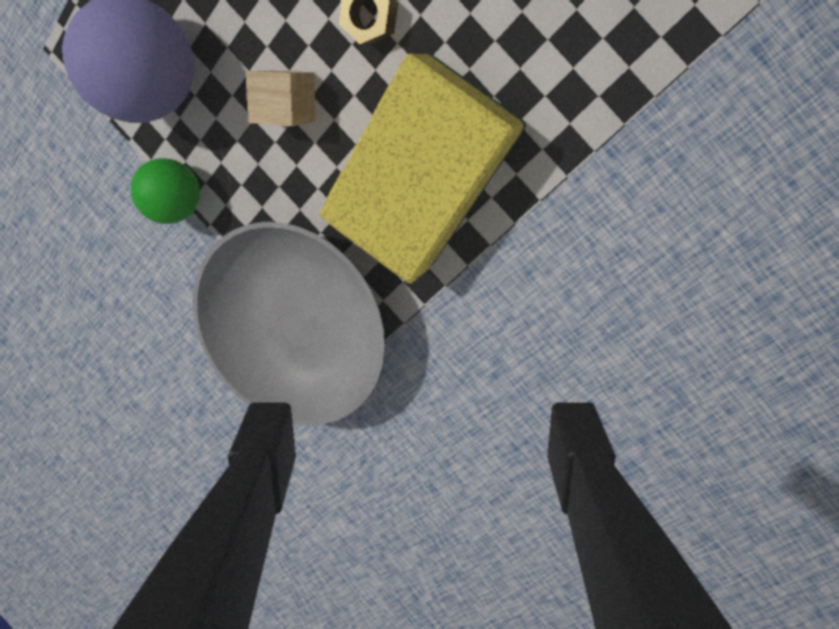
- Say the move that gets the fingers lined up with the ball at pixel (129, 59). (in cm)
= left: 14.9, then up: 6.2
- Which way, and how far, should the hand shift sideways to be centered on the bowl at pixel (289, 321), in cm?
= left: 8.4
- How far past the fingertips, in the pointing direction, is the nut at pixel (378, 29), in cm? Just the number.
= 24.1
- The nut at pixel (378, 29), relative to the gripper: left side or right side?
= left
- How far forward along the gripper's axis does the ball at pixel (129, 59) sit relative to the gripper's fingertips, in cm? Just the number.
= 23.8
